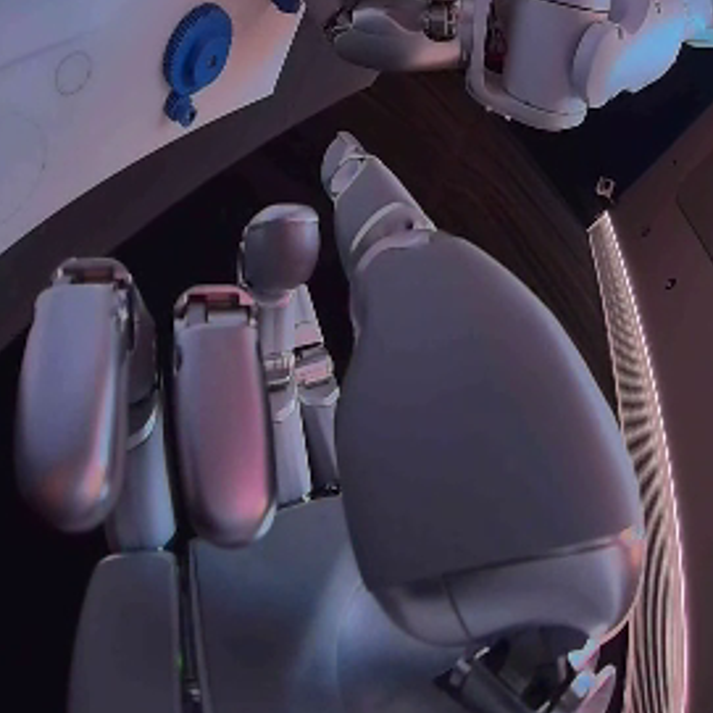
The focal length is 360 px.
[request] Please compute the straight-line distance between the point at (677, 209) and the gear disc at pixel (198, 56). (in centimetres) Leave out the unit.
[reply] 277.2
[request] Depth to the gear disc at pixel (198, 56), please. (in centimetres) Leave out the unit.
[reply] 19.4
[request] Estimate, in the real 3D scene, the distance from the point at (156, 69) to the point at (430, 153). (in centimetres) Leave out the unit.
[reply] 140.8
